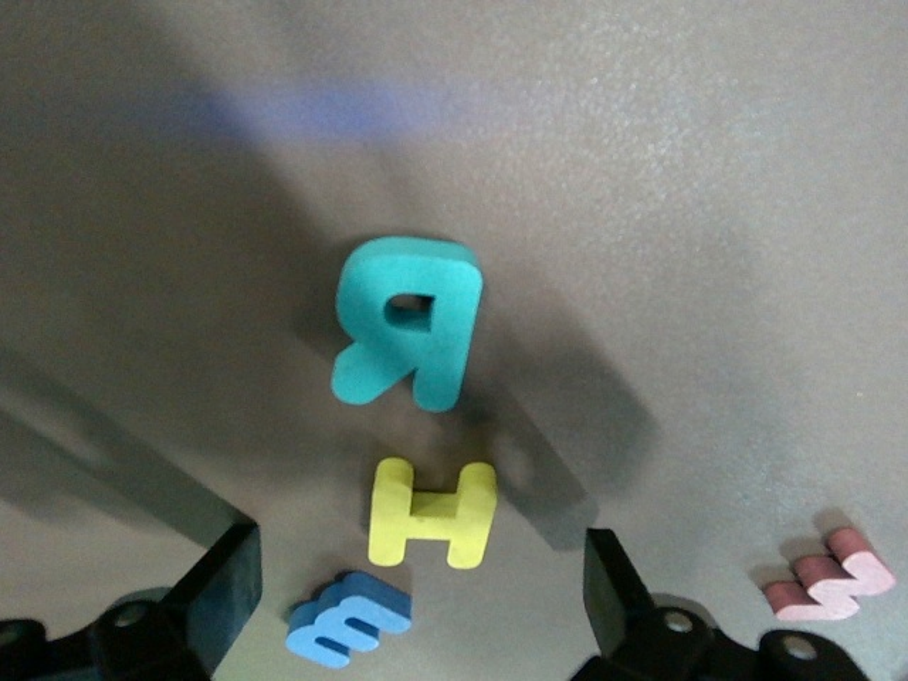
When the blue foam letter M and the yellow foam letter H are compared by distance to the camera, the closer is the blue foam letter M.
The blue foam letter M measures 2.5 cm across.
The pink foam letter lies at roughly 15.9 cm from the camera.
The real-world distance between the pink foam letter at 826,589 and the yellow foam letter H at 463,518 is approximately 11.3 cm.
